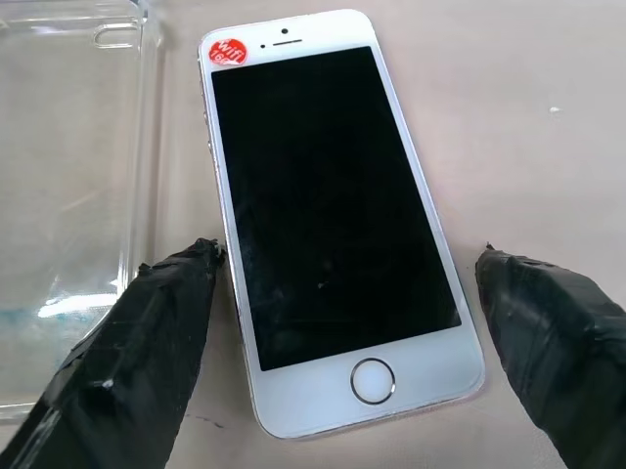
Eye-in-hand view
closer one (the white smartphone, the small red sticker): white smartphone
direct distance the white smartphone at (359,334)–the small red sticker at (227,51) (centimetres): 10
